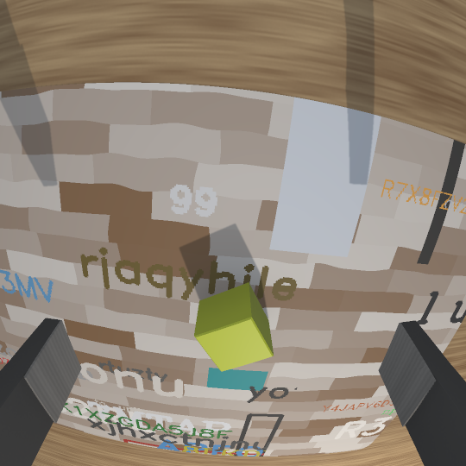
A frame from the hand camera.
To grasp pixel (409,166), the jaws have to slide right.
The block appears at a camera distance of 11.0 cm.
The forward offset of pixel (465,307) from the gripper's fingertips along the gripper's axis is 4.6 cm.
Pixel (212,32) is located 11.0 cm from the end effector's fingertips.
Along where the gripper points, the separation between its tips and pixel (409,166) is 4.6 cm.
